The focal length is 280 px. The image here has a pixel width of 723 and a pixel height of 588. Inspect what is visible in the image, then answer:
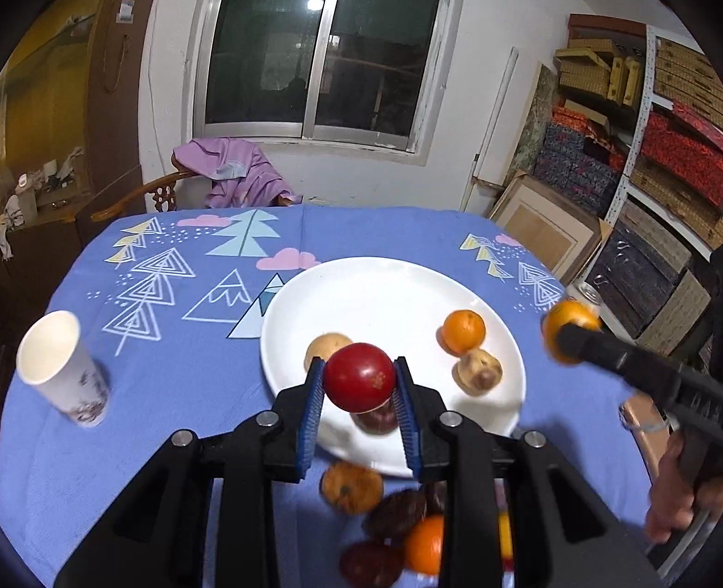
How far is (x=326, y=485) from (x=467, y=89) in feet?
5.026

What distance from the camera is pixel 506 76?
0.981 metres

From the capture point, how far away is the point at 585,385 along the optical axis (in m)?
0.282

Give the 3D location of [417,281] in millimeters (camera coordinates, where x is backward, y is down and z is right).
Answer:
(-349, -16, 70)

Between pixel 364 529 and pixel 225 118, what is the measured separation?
4.900ft

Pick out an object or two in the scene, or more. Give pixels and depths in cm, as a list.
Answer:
- white plate (385, 287): 34.2 cm

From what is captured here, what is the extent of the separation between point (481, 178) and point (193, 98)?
1518mm

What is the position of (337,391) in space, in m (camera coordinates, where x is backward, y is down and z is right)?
(-0.111, 0.040, -0.010)

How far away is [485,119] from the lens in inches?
45.66

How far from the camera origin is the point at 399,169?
4.223 ft

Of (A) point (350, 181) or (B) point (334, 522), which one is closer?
(B) point (334, 522)

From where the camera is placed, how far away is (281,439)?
7.2 cm

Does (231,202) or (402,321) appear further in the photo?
(231,202)

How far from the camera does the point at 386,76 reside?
1.078 metres

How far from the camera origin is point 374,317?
12.15 inches

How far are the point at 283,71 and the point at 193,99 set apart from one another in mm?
435

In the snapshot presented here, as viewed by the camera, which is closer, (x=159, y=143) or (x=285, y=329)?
(x=285, y=329)

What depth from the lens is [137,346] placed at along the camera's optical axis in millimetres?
219
